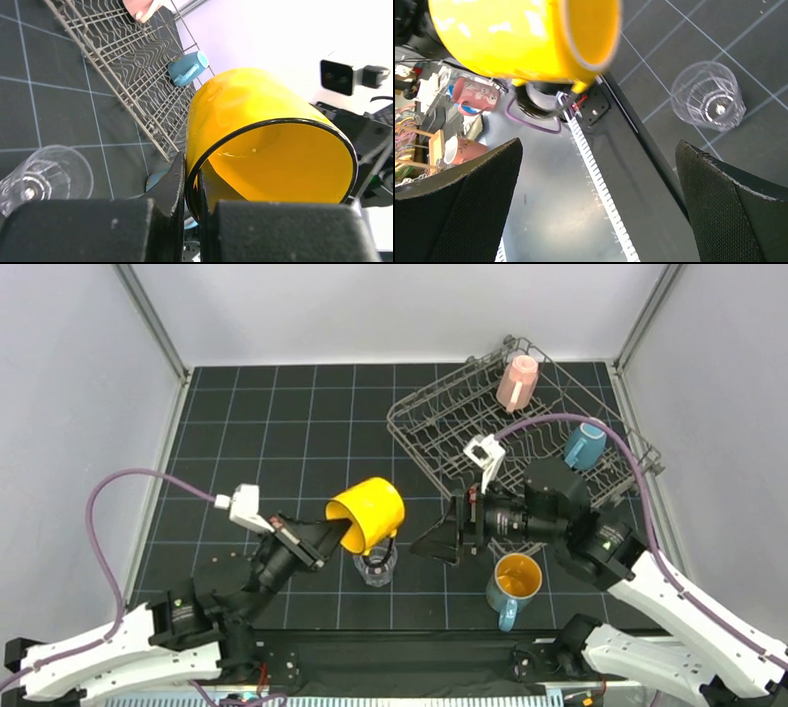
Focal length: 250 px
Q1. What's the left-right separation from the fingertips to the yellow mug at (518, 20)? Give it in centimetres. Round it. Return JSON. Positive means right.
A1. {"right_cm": -4}

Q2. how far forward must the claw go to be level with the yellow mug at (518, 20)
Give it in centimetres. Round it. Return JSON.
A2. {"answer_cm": 3}

